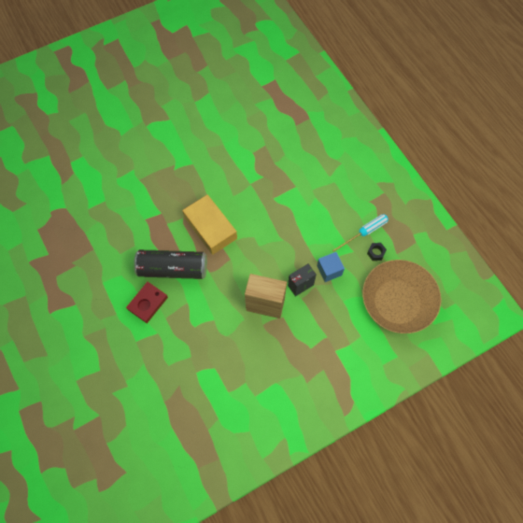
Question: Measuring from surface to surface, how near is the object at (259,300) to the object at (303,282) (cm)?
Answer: 2.0

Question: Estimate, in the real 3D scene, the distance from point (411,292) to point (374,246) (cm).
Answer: 11.5

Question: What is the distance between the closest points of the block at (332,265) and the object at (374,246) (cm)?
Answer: 6.5

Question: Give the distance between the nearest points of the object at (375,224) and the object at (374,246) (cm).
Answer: 2.1

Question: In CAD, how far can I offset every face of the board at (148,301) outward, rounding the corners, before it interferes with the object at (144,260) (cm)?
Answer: 0.8

